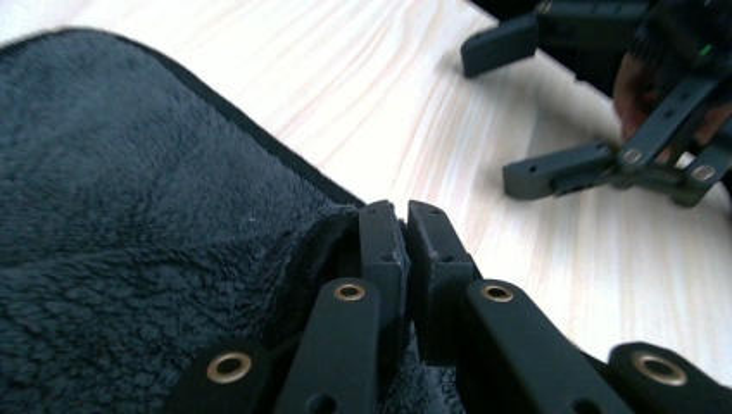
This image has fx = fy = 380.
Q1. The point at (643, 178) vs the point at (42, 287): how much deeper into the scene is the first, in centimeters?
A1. Around 7.2 centimetres.

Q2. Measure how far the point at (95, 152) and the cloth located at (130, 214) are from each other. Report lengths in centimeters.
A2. Around 2.3 centimetres.

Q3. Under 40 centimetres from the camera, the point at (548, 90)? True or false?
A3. True.

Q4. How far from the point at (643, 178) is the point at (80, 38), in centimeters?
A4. Around 21.3 centimetres.

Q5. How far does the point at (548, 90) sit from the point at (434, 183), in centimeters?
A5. Around 14.1 centimetres.

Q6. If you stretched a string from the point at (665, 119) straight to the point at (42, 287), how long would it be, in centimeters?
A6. Around 20.4 centimetres.

